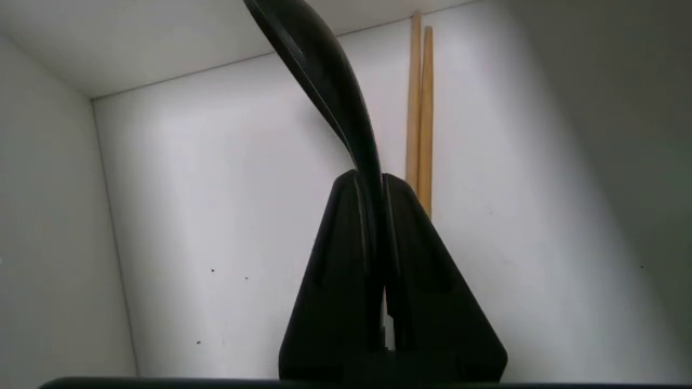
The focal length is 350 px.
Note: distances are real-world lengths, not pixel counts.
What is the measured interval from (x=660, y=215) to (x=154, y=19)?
0.853ft

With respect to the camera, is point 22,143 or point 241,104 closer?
point 22,143

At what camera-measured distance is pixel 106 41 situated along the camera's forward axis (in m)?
0.154

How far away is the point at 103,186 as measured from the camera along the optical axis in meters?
0.173

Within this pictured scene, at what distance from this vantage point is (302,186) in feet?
0.565

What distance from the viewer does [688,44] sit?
0.202 m

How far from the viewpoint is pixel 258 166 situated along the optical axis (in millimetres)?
173

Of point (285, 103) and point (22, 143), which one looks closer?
point (22, 143)

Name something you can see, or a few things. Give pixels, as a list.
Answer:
- black spoon (322, 80)

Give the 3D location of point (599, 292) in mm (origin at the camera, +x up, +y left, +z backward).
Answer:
(-47, -120, -164)

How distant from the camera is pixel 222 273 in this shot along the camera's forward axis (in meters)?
0.160

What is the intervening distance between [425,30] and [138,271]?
194 millimetres

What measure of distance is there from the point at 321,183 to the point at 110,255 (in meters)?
0.105

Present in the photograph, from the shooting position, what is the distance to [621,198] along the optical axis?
0.182 meters

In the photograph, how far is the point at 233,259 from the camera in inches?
6.37

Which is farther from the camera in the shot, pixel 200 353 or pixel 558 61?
pixel 558 61

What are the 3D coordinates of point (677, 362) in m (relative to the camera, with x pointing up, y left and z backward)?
(-0.078, -0.152, -0.159)

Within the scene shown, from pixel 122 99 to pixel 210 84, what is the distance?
0.150ft
